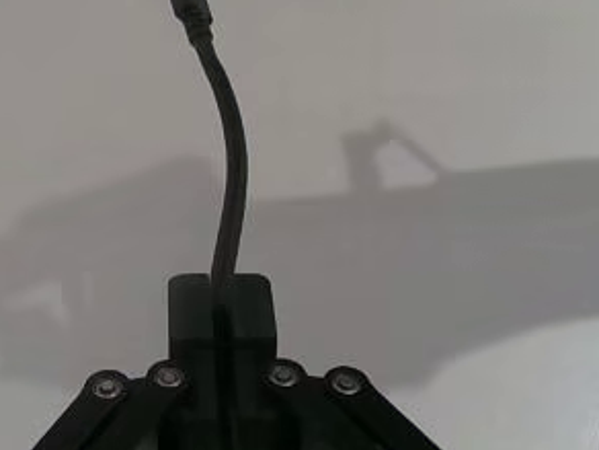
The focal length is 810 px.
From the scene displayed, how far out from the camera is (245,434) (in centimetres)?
15.0

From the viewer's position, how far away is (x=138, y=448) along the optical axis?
0.14 m

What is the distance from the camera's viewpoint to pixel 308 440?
5.79 inches

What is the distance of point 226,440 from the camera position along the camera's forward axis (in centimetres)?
14.8

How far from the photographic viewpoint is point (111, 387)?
151mm

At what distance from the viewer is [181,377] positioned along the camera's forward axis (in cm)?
15.3

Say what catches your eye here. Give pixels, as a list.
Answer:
- data cable [228, 157]

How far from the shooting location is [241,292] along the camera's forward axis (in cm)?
17.2

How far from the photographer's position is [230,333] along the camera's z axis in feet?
0.54
